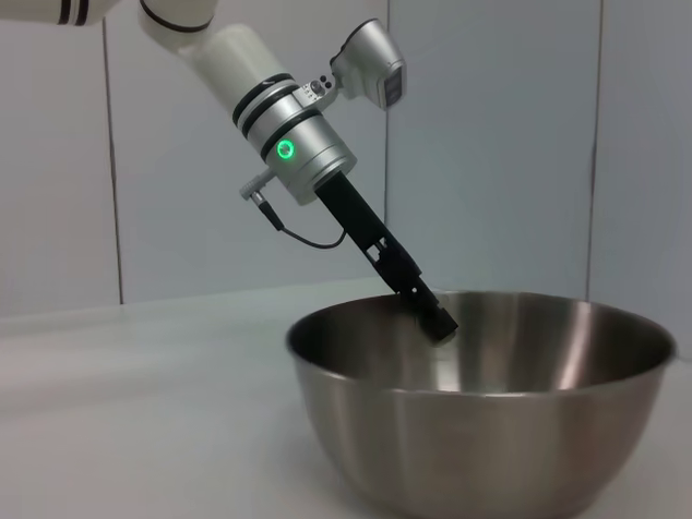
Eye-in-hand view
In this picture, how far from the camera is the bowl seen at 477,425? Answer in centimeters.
Its depth is about 29.1 centimeters.
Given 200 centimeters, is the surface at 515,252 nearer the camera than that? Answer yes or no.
yes
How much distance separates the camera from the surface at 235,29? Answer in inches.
Looks like 18.7 inches.
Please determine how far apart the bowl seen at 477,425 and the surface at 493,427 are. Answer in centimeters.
Close to 0.7 centimeters.
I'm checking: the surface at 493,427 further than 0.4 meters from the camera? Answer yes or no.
no
